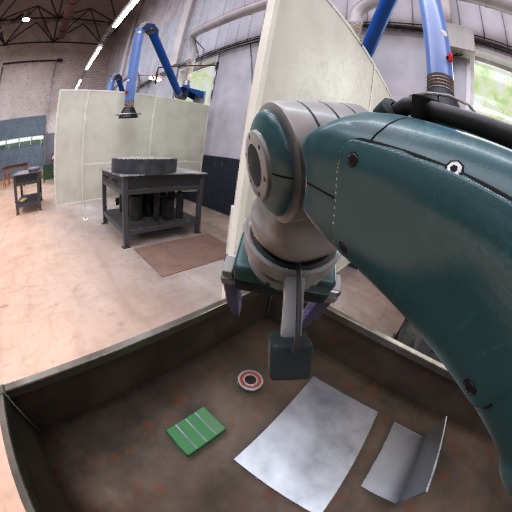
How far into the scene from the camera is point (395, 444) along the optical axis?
0.348 m

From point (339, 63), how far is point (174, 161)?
203.8 centimetres

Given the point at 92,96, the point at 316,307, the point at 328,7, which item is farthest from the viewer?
the point at 92,96

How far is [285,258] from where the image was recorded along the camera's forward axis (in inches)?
5.26

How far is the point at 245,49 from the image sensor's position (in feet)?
9.741

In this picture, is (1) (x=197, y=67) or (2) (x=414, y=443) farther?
(1) (x=197, y=67)

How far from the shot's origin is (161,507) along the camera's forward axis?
0.208m

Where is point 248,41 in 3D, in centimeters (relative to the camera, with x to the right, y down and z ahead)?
(-12.7, -363.1, 285.2)

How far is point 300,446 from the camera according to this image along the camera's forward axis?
1.188 ft

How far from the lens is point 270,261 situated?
0.145m

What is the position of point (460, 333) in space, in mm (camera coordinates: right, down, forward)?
(38, 14, 31)

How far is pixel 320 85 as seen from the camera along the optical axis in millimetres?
822

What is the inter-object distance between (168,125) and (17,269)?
3.131 meters

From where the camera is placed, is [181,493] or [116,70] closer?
[181,493]

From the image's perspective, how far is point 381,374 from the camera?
0.519 metres

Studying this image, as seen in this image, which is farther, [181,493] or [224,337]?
[224,337]

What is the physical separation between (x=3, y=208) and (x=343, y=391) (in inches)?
253.05

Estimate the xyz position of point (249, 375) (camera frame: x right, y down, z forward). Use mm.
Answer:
(-16, 286, 518)

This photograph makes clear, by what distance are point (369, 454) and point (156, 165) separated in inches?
103.17

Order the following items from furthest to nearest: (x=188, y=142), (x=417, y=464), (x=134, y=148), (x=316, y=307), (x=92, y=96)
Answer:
(x=188, y=142)
(x=134, y=148)
(x=92, y=96)
(x=417, y=464)
(x=316, y=307)

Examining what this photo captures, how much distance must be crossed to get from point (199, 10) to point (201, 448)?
7.000 metres

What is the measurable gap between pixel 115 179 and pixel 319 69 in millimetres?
2358

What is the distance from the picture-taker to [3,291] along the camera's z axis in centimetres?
119.1
